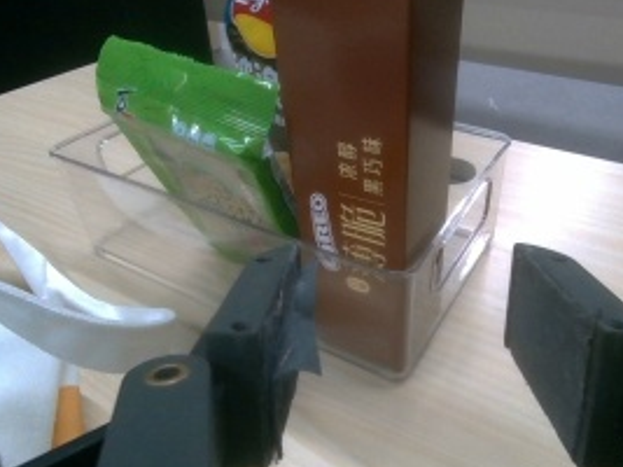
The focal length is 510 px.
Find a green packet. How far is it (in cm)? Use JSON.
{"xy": [192, 110], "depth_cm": 22.1}
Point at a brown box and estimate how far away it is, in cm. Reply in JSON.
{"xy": [367, 22], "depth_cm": 16.3}
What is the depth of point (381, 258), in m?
0.22
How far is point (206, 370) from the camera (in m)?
0.07
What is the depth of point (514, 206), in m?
0.40
